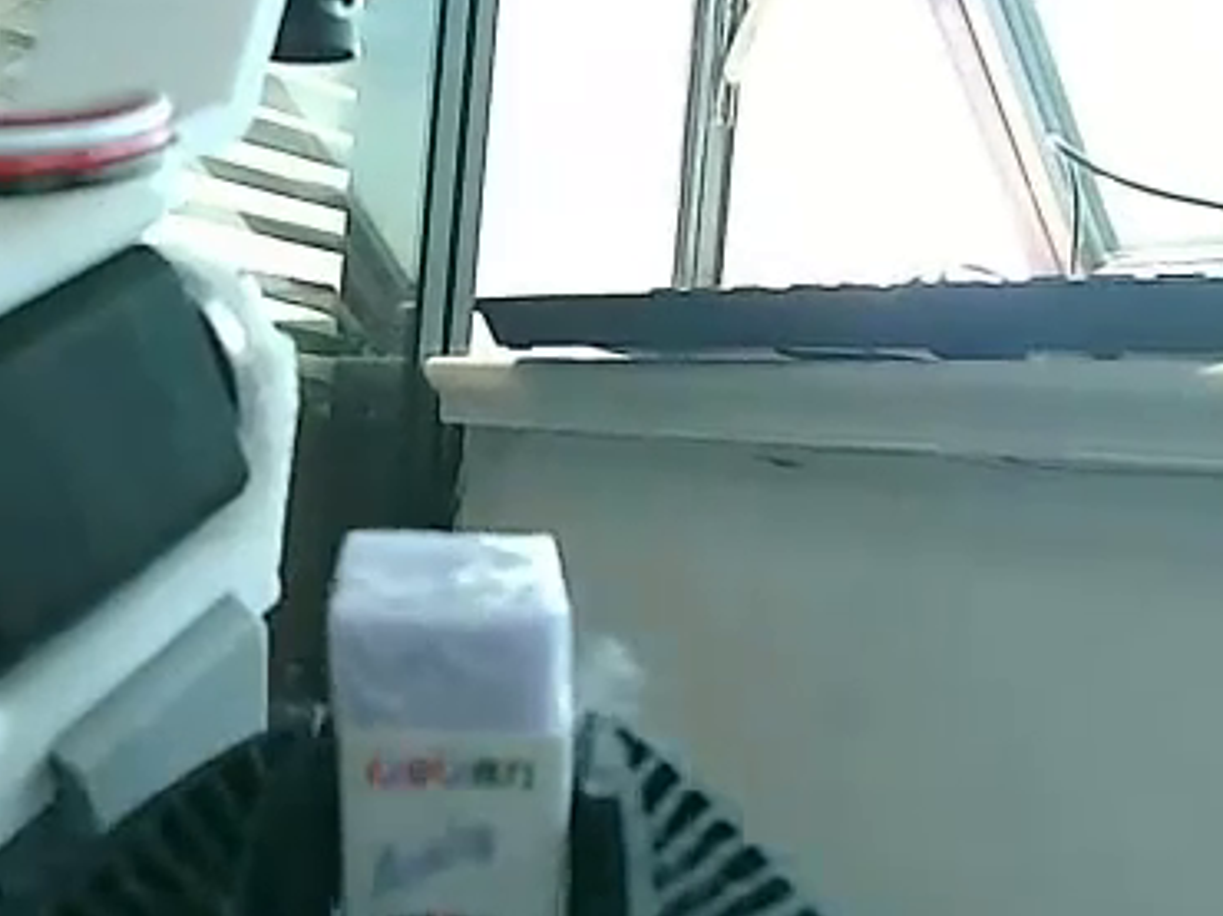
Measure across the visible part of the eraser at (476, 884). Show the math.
True size ≈ 1.8 cm
Edge pixels: (342, 884), (566, 884)
Size in the image = 566 - 342 = 224 px
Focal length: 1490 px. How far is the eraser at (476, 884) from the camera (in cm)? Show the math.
Distance = focal length × true size / size in the image = 1490 × 1.8 / 224 = 12.0 cm
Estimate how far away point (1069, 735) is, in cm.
47.7
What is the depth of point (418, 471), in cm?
82.4
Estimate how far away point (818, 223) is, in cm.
98.6
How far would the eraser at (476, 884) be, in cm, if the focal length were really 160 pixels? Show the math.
Distance = focal length × true size / size in the image = 160 × 1.8 / 224 = 1.3 cm
